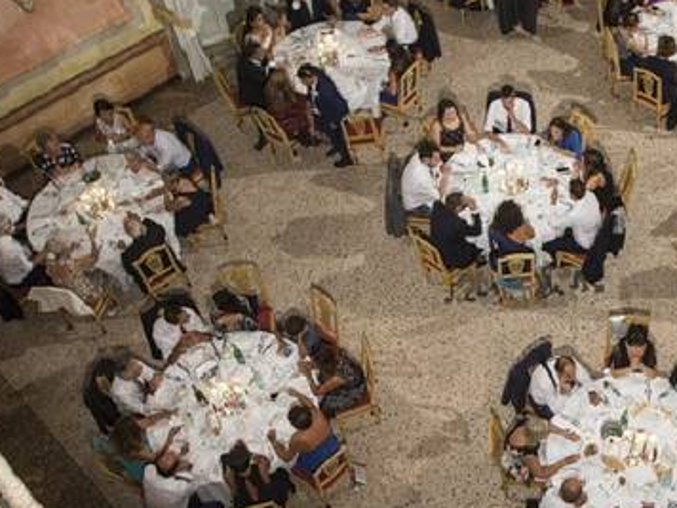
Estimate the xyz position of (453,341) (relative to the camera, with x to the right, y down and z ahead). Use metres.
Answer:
(0.89, 0.66, 6.15)

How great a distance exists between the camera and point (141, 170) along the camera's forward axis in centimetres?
675

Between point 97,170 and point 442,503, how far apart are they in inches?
142

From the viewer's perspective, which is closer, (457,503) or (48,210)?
(457,503)

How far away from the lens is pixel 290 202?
7449 mm

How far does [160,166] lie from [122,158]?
0.92 ft

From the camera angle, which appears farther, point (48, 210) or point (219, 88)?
point (219, 88)

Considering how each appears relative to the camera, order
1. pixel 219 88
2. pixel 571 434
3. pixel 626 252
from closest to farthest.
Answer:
1. pixel 571 434
2. pixel 626 252
3. pixel 219 88

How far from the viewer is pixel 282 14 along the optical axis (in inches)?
321

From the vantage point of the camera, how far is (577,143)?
6.13m

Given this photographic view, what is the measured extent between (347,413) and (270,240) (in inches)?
84.8

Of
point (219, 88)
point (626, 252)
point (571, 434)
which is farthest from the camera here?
point (219, 88)

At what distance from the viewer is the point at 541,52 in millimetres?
8265

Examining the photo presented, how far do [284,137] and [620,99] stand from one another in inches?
123

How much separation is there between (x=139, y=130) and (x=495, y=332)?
3.13 metres

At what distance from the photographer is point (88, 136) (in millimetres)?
8491

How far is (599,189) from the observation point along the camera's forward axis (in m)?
5.79

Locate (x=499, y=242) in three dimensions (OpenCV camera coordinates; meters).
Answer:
(1.17, -0.08, 5.82)

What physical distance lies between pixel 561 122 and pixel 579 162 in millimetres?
387

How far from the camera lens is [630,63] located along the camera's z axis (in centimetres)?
707

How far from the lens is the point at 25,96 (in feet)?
26.5

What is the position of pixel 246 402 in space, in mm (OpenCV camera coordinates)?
(-517, 913, 5211)

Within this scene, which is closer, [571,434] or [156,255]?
[571,434]
